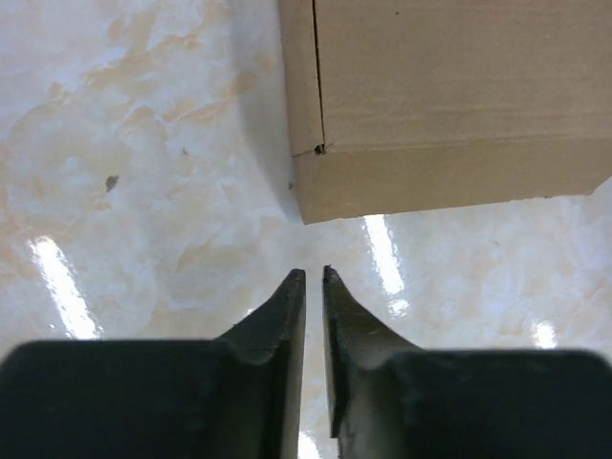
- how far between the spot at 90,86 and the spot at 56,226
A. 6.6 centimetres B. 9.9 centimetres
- A. 6.6 centimetres
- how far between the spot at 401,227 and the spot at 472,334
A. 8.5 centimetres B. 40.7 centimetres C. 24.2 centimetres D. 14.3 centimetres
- A. 8.5 centimetres
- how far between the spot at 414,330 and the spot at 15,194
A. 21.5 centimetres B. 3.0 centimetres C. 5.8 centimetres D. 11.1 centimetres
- A. 21.5 centimetres
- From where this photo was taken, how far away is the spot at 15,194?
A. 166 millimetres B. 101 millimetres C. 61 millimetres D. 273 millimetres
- A. 166 millimetres
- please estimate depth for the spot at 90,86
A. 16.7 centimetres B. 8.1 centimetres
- A. 16.7 centimetres
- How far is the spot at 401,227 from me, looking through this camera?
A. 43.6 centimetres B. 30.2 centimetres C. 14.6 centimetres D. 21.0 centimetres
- D. 21.0 centimetres
